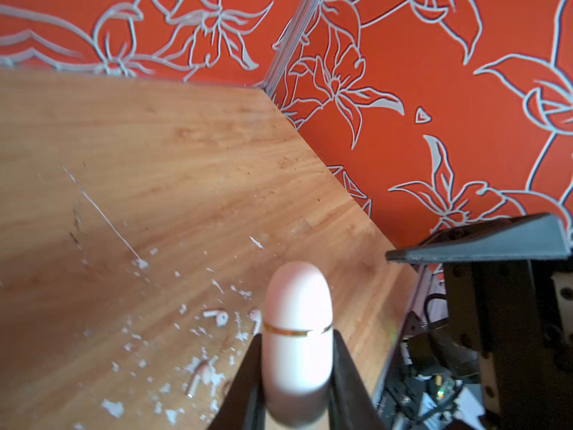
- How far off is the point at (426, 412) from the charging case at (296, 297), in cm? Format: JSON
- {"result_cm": 51.5}
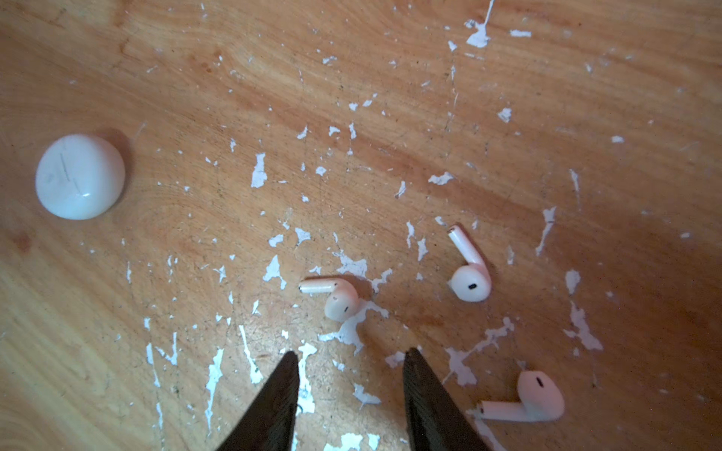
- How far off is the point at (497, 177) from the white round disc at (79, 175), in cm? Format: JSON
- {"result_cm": 23.0}
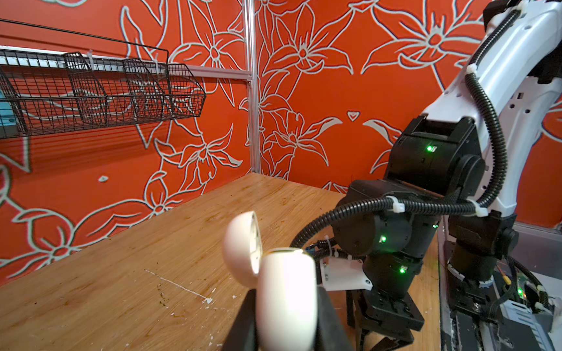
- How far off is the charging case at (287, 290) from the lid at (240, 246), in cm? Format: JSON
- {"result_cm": 2.5}
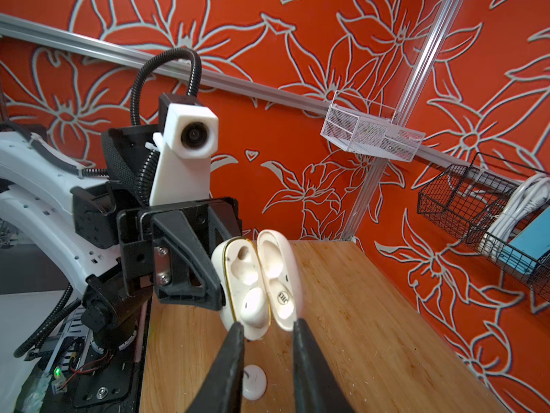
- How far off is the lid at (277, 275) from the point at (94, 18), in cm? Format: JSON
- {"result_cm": 60.0}
